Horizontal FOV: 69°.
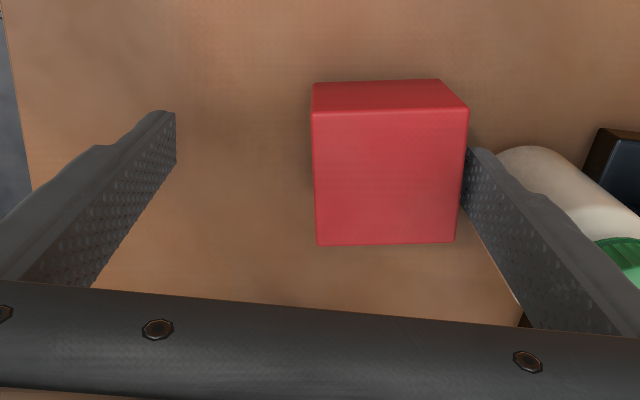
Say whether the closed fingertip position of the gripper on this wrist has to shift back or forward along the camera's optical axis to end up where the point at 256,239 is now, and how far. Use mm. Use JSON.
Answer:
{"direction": "forward", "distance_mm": 48}

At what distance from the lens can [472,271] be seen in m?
0.266

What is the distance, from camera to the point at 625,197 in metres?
0.224

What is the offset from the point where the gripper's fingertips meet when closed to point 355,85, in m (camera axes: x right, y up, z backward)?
(0.015, 0.031, 0.000)

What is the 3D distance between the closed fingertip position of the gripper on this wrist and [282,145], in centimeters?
3.1

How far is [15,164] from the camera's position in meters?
0.485

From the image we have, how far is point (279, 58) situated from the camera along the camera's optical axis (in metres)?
0.212

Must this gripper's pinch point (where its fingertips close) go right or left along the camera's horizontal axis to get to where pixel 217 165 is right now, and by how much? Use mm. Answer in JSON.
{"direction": "left", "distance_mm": 53}

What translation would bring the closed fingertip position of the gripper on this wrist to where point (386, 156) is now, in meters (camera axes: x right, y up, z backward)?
(0.025, -0.003, 0.027)

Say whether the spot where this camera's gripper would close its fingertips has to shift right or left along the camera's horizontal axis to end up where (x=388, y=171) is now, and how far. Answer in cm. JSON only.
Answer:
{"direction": "right", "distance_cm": 2.7}

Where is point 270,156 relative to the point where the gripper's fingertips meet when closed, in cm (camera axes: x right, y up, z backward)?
(-2.5, 0.2, -2.6)

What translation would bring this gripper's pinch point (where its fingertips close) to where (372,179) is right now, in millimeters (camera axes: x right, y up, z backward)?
(20, -12, 23)

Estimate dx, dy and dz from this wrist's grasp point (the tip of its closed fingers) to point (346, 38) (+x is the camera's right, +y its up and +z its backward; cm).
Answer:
(1.1, 5.2, -0.1)

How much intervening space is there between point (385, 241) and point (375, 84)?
7.0 centimetres

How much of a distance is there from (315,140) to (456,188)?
0.060 metres

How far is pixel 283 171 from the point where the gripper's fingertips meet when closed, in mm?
36

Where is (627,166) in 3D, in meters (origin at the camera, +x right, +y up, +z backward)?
(0.144, 0.016, -0.217)

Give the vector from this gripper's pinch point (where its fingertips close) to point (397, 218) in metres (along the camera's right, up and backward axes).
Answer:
(0.032, -0.028, 0.015)

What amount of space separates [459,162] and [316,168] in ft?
0.183

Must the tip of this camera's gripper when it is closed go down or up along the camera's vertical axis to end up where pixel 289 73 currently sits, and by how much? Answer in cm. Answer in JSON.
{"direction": "up", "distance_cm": 3.8}
